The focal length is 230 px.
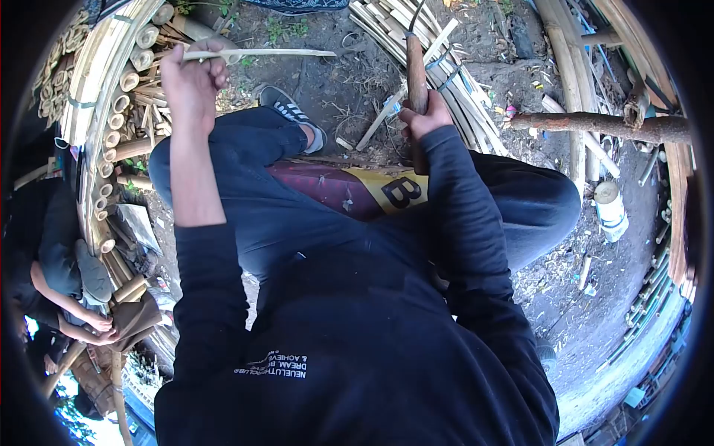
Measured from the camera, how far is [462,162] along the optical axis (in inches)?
10.63

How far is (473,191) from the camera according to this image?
27.3 centimetres

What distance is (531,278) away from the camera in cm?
86.6

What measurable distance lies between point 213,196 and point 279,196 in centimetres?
14.2

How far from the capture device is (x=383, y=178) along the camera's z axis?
1.603 ft

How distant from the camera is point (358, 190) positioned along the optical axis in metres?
0.480

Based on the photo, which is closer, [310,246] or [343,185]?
[310,246]

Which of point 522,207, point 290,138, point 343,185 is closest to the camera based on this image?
point 522,207

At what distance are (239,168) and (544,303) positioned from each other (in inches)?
59.40

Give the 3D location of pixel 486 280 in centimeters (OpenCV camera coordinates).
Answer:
(18.3, 7.2, 27.0)

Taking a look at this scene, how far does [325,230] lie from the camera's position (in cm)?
38.9

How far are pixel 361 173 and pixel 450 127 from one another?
0.794 ft

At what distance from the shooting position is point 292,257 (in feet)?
1.228

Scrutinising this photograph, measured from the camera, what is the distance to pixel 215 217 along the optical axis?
0.258 metres

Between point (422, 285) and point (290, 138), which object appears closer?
point (422, 285)

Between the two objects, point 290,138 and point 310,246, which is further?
point 290,138

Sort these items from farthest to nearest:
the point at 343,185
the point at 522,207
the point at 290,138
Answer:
1. the point at 290,138
2. the point at 343,185
3. the point at 522,207

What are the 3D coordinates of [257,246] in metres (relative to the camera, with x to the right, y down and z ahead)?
(-0.166, 0.032, 0.374)

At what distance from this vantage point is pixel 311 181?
48.1 cm

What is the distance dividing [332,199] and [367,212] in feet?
0.265

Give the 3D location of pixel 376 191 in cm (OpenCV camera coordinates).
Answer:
(4.9, -7.8, 47.4)

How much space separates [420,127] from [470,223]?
5.67 inches

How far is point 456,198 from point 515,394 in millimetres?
251
